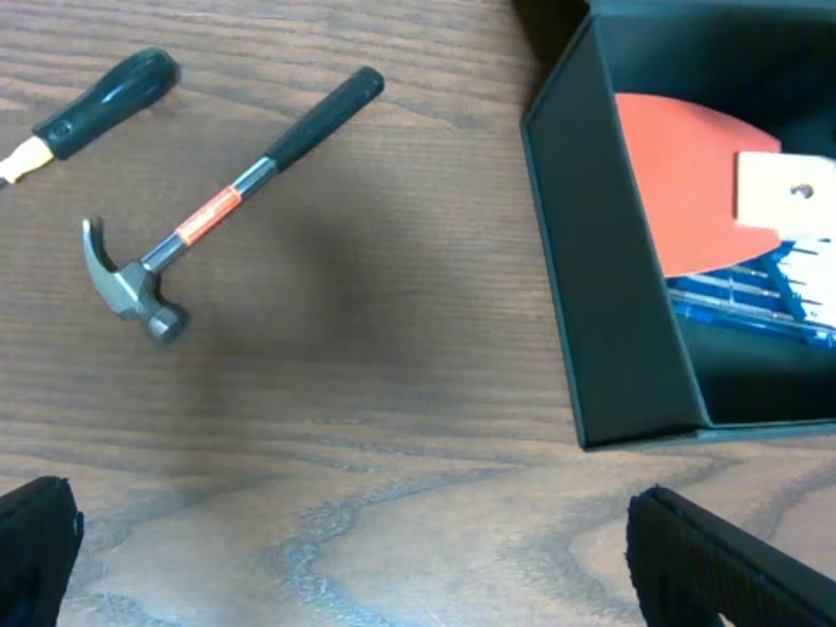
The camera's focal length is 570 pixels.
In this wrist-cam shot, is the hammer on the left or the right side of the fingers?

Left.

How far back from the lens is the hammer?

247 mm.

